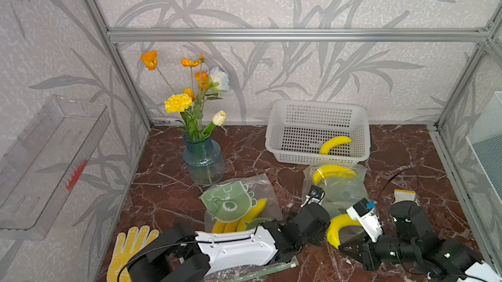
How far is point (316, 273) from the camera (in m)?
0.863
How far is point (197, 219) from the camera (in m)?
0.963
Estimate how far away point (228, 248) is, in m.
0.519
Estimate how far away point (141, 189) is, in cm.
104.1
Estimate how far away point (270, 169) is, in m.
1.095
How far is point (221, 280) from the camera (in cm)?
83.7
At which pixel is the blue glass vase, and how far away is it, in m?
(203, 160), 0.966 m
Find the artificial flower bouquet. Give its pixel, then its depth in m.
(196, 129), 0.955 m
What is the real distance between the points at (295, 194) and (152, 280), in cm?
61.8
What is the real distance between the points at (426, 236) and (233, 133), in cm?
81.0
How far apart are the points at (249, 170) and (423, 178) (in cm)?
60.9
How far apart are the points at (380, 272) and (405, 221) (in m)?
0.339
